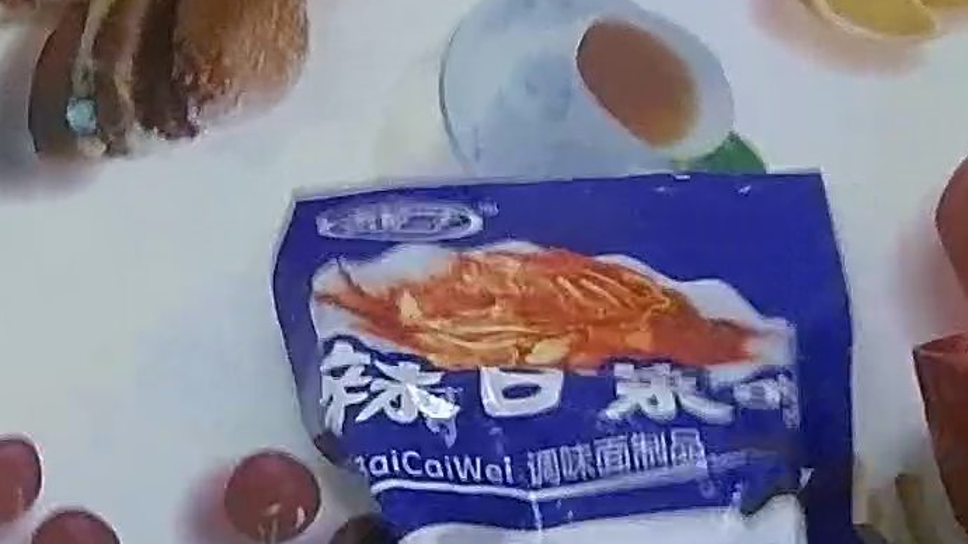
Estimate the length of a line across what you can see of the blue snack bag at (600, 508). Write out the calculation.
Actual span ≈ 6.2 cm
Edge pixels: (384, 517), (850, 498)
Span in pixels = √((850 - 384)² + (517 - 498)²) = 466 px
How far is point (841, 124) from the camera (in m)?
0.237
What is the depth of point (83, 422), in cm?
18.4
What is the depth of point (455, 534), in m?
0.132
